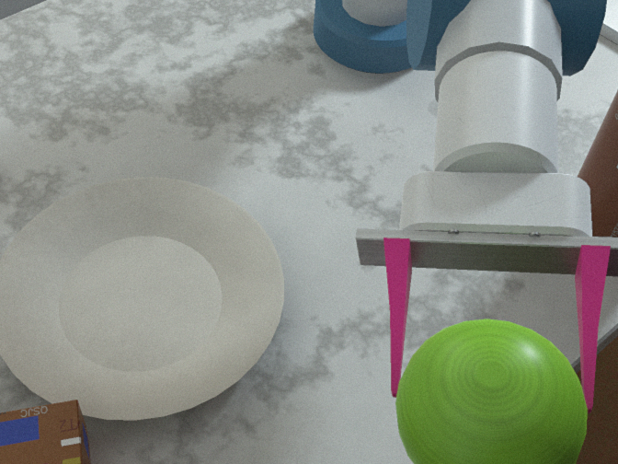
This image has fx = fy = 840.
Give me the range from the camera to the plate at (136,297). (Unit: m) Answer: 0.56 meters.
Give me the range from the camera to point (415,74). (Unit: m) Answer: 0.72 meters.
Give me the range from the camera to point (612,278). (Unit: m) Answer: 0.60 meters.
Give me the range from the camera to point (335,411). (Unit: m) Answer: 0.52 meters.
Give me the range from the camera to point (222,165). (Unit: m) Answer: 0.64 meters.
Give me the range from the camera to point (608,285). (Unit: m) Answer: 0.60 meters.
distance from camera to point (530,126)? (Unit: m) Answer: 0.38 meters.
